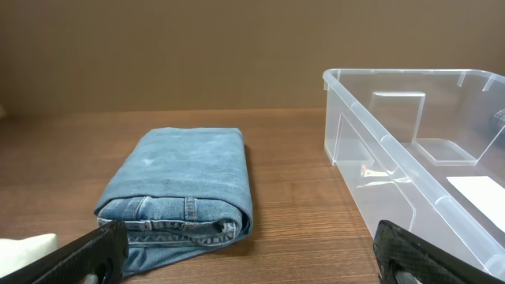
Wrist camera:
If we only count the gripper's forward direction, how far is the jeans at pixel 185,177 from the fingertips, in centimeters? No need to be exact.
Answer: The jeans at pixel 185,177 is 19 cm ahead.
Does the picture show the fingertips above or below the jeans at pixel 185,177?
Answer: In the picture, the fingertips are below the jeans at pixel 185,177.
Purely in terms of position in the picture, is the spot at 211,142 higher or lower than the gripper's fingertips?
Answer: The spot at 211,142 is higher in the picture.
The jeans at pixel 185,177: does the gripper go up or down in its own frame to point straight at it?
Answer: Shift down.
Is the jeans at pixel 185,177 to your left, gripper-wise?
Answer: Yes
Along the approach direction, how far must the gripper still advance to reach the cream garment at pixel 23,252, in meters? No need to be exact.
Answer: Something like 0.08 m.
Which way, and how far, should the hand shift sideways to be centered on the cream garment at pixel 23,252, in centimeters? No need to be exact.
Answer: 20 cm left.
